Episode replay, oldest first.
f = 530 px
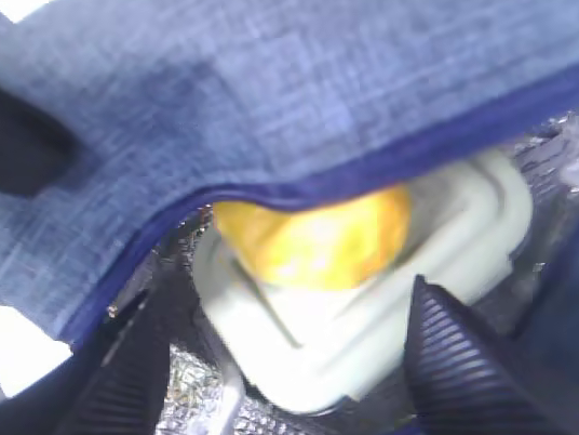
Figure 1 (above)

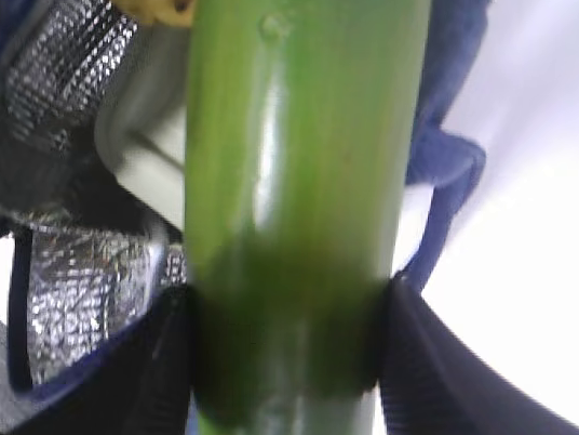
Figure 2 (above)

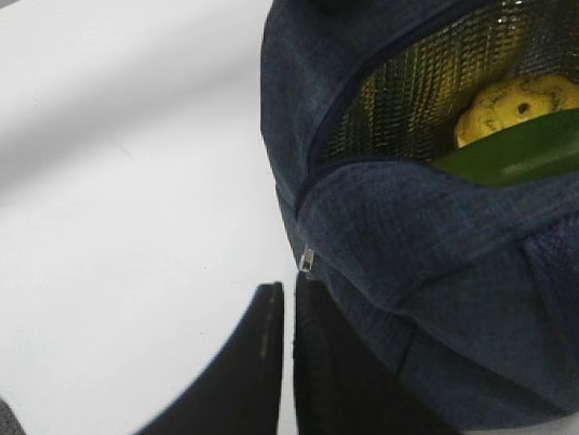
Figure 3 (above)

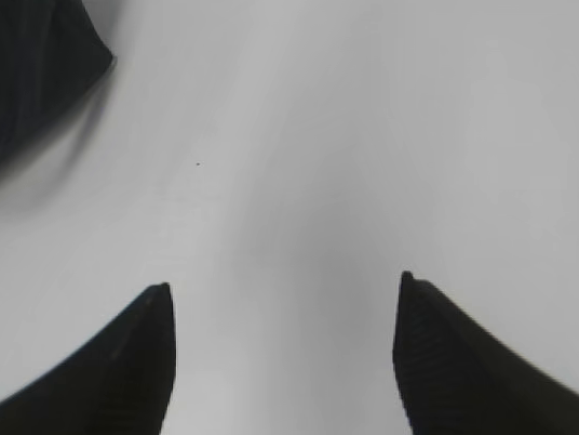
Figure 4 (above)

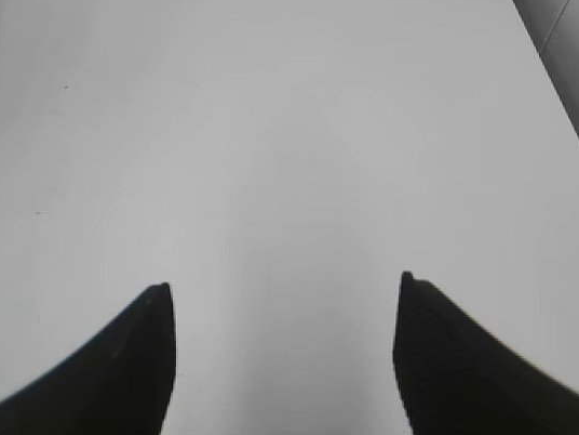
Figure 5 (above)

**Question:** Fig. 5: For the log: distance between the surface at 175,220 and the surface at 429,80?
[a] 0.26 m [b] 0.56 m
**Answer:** [a]

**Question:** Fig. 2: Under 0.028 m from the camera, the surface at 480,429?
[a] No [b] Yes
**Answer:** [a]

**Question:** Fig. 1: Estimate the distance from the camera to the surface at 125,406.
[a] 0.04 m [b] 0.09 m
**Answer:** [b]

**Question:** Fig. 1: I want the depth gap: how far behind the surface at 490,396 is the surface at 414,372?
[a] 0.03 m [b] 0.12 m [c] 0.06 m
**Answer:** [a]

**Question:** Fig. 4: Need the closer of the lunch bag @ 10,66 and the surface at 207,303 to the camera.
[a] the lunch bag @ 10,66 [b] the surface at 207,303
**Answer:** [a]

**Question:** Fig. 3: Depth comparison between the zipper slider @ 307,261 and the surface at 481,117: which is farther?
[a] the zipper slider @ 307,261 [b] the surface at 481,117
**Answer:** [b]

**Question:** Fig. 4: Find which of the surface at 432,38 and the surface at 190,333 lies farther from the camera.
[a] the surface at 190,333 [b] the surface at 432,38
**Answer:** [b]

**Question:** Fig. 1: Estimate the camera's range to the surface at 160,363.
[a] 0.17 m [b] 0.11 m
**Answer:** [b]

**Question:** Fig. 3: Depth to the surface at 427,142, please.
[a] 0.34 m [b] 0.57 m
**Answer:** [a]

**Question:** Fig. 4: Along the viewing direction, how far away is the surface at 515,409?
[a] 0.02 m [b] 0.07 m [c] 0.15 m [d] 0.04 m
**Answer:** [b]

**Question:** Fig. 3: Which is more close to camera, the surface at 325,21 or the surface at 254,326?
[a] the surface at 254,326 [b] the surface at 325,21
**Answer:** [a]

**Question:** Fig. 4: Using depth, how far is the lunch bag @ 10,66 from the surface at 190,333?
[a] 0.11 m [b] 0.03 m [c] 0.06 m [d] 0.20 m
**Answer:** [d]

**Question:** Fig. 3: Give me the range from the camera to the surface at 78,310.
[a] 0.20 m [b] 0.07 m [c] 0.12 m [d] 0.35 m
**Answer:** [d]

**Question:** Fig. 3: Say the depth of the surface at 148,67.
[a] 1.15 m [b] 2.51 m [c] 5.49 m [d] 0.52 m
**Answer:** [d]

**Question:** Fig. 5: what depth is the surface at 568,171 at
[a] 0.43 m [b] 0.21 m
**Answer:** [a]

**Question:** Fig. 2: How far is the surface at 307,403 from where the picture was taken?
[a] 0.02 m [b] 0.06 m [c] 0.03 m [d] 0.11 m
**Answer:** [d]

